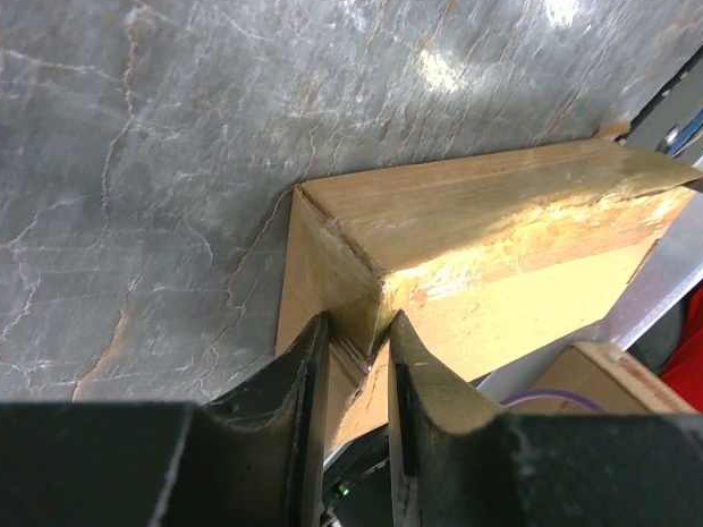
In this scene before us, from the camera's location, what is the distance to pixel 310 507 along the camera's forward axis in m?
0.107

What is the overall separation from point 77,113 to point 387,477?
29.8 cm

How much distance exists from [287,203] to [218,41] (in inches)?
2.13

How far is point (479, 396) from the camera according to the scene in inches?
3.15

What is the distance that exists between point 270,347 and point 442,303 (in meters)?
0.083

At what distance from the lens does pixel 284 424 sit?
7.2 cm

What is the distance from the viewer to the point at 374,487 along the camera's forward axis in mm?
309

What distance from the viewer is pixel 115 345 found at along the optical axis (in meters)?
0.145

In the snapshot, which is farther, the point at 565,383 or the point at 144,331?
the point at 565,383

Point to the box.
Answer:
(468,219)

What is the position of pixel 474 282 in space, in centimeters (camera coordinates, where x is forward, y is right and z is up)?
(14.8, 4.1, -0.6)

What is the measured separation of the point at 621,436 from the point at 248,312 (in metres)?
0.150

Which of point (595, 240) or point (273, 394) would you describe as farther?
point (595, 240)

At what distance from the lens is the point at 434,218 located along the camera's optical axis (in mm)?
134

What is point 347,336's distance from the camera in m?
0.135

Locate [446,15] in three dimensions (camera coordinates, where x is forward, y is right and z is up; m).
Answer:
(0.133, 0.029, 0.075)

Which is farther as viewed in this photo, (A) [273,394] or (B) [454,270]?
(B) [454,270]

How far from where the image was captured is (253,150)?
127 mm
